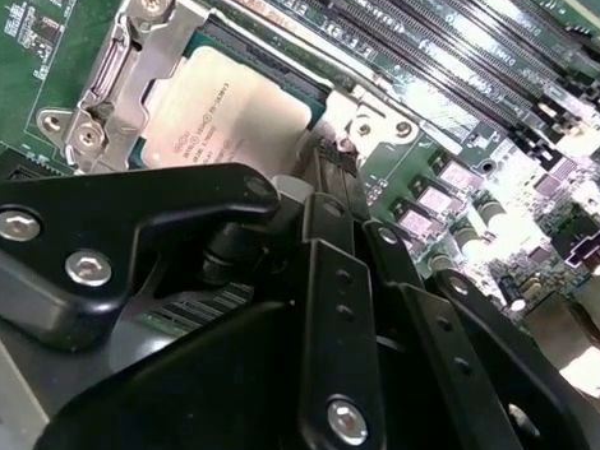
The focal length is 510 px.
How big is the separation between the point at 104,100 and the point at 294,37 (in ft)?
0.191

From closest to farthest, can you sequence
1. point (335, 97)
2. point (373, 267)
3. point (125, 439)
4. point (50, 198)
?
point (125, 439) < point (50, 198) < point (373, 267) < point (335, 97)

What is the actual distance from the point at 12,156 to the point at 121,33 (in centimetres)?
5.7

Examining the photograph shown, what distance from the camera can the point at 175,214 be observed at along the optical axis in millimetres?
93

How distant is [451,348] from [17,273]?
6.9cm

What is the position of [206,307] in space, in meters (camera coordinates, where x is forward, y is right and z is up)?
(0.195, -0.036, -0.032)

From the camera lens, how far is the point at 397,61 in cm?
14.4

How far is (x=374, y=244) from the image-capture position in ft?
0.395

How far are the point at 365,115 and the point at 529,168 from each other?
6.0cm

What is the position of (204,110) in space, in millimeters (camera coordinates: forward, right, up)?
(145, -28, 33)

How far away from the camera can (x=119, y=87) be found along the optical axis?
14.2 cm

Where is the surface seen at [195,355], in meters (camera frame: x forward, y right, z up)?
(0.072, -0.015, -0.018)

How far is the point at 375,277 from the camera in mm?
111

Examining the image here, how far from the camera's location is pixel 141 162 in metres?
0.155

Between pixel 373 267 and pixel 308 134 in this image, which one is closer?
pixel 373 267

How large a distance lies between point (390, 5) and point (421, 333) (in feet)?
0.298

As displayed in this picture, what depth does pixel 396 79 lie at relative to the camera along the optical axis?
14.7 cm

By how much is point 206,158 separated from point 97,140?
0.033 meters

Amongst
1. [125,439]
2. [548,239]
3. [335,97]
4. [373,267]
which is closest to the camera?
[125,439]

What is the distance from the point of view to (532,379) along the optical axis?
99 millimetres

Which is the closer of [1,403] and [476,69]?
[1,403]

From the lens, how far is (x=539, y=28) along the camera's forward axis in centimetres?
14.0

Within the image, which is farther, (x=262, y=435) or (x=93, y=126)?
(x=93, y=126)
